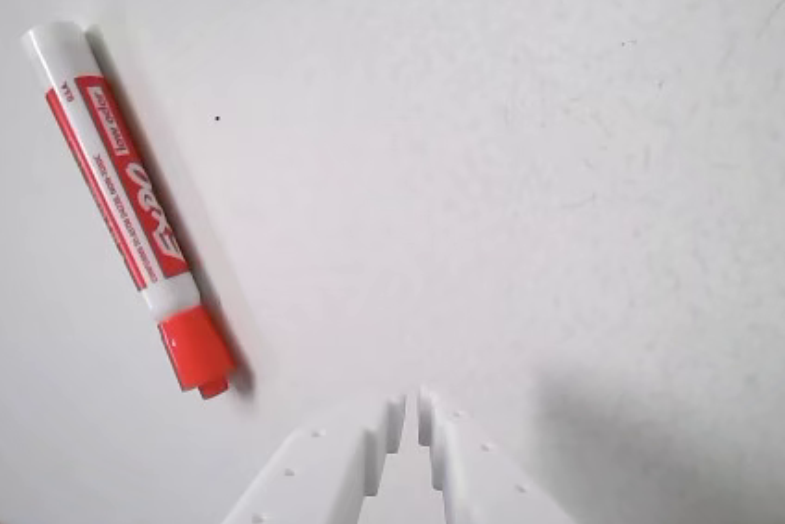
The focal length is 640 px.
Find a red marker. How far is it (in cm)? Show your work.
Position in the image: (82, 100)
Opposite edges: (46, 24), (218, 394)
Size in the image = √((218 - 46)² + (394 - 24)²) = 408 px
Real size ≈ 12.1 cm
Distance from the camera = focal length · real size / size in the image = 640 · 12.1 / 408 = 19.0 cm
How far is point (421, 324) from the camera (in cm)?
15.5
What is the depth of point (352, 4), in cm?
13.8
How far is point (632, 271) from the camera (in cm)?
11.9
